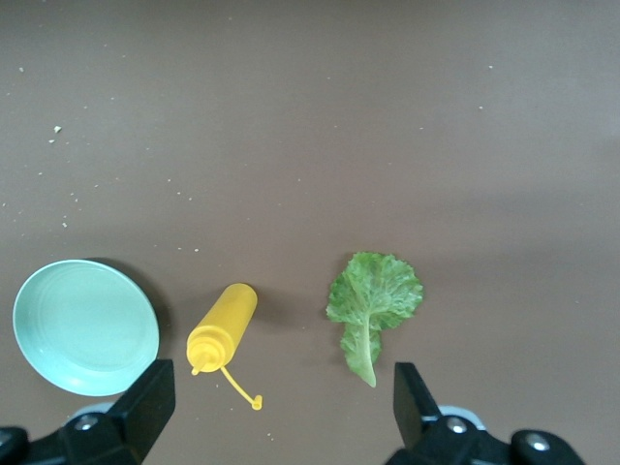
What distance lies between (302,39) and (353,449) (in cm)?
56.2

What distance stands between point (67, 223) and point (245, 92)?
0.293 m

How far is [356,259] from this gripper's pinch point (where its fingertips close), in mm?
318

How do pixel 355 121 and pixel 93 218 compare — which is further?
pixel 93 218

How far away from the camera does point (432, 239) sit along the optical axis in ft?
1.562

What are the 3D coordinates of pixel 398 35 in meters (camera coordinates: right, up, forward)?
(0.098, 0.227, 0.425)

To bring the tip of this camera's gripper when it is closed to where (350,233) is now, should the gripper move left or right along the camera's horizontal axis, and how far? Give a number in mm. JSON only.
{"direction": "right", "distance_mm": 59}

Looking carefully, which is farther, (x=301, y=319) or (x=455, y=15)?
(x=301, y=319)

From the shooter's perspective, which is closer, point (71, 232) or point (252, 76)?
point (252, 76)

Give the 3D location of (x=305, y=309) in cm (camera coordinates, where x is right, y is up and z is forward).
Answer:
(-0.9, -10.1, 50.4)

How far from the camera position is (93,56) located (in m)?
0.444

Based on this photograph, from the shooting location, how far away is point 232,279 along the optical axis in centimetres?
49.9

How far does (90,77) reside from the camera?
1.473ft

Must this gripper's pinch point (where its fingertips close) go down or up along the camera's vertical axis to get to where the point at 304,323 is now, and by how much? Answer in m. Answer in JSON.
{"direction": "down", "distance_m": 0.061}

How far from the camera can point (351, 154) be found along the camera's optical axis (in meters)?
0.457

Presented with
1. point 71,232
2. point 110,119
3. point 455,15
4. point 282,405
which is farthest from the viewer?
point 282,405

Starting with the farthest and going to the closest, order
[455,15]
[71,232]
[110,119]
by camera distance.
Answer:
1. [71,232]
2. [110,119]
3. [455,15]

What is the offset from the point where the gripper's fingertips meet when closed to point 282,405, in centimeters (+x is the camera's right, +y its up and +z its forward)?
(-3.2, -18.7, 37.4)

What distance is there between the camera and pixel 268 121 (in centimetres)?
45.2

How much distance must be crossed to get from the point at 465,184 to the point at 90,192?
47.5 centimetres

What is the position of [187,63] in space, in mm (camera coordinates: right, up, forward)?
(-148, 202, 441)

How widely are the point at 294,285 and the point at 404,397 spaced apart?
1.218 ft

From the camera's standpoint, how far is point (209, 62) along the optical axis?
17.32 inches

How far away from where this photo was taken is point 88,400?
551 millimetres

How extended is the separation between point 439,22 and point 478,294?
1.097ft

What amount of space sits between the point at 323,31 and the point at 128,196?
31.4 cm

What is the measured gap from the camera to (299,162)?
1.513ft
